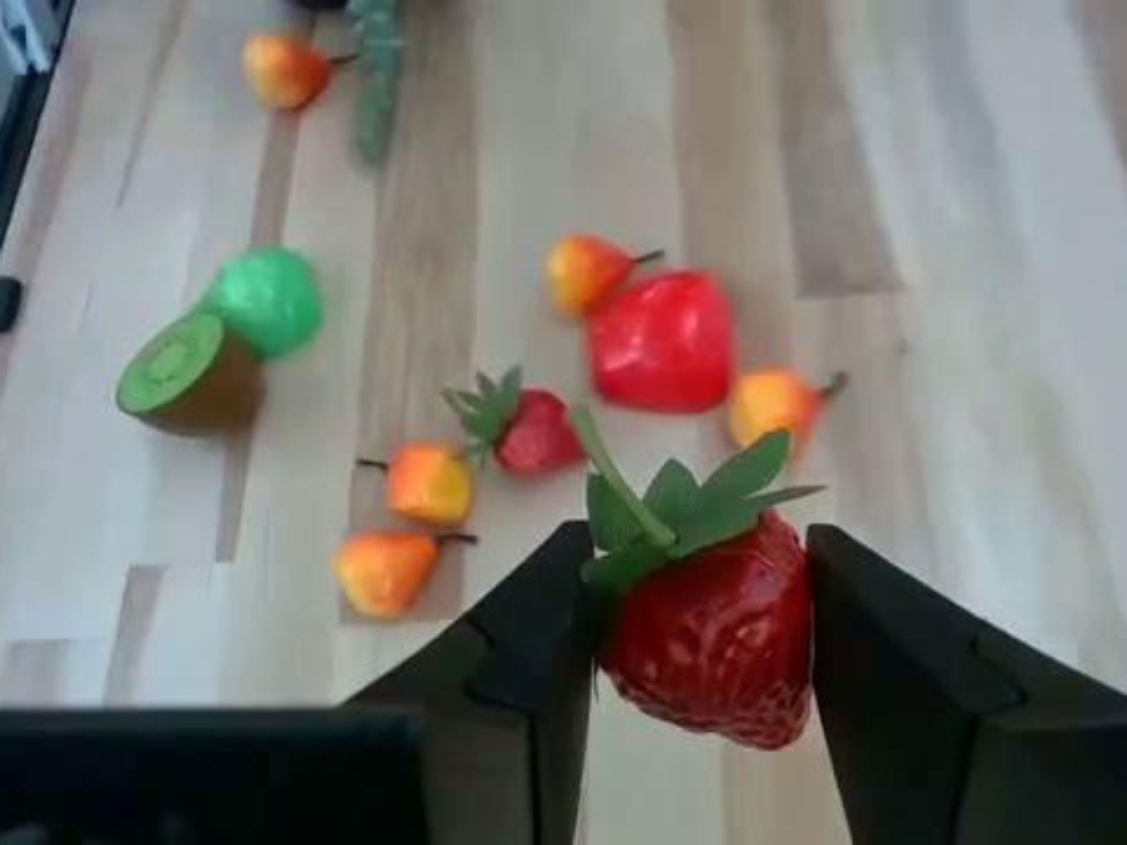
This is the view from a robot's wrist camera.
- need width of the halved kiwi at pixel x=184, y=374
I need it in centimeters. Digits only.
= 5
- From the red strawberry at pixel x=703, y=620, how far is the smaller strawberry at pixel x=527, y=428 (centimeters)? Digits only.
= 18
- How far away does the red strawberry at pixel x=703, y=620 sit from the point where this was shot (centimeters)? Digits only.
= 9
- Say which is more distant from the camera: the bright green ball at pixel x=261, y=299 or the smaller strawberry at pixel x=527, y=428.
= bright green ball
